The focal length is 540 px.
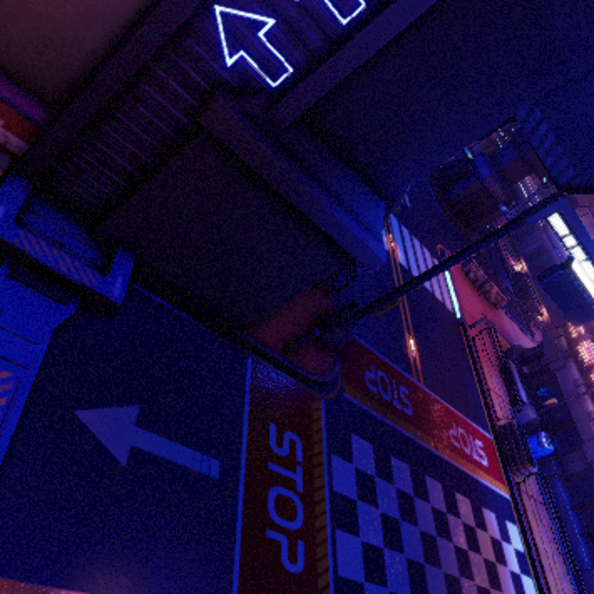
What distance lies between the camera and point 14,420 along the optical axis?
7.87 meters

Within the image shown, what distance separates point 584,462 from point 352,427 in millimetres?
15400

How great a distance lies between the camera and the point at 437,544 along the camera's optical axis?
48.4 ft

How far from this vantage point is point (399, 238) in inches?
1019

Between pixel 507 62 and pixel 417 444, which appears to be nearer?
pixel 507 62

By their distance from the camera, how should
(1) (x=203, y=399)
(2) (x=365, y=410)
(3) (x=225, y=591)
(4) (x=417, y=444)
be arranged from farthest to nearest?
(4) (x=417, y=444) → (2) (x=365, y=410) → (1) (x=203, y=399) → (3) (x=225, y=591)

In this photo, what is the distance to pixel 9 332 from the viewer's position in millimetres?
8483

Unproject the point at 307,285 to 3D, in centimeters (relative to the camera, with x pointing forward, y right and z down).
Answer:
(1142, 26, -25)

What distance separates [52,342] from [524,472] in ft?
63.0

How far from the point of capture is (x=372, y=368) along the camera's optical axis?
17.0 meters

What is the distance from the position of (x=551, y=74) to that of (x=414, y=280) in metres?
6.32

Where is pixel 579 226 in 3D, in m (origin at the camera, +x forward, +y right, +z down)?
(12.34, 6.85, -1.69)

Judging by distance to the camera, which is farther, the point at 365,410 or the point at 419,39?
the point at 365,410

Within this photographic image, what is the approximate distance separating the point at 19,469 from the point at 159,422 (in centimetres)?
251

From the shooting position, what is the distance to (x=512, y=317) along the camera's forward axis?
3764 cm

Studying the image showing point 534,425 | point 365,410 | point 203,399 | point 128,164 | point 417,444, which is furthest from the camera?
point 534,425

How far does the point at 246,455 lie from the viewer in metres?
11.0

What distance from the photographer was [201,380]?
11.1 m

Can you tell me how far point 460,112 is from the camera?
902 centimetres

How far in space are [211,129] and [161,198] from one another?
6.18 feet

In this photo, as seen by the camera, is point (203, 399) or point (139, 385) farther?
point (203, 399)

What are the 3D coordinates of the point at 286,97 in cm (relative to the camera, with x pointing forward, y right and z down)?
(857, -12, -317)

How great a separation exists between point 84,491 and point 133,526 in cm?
94
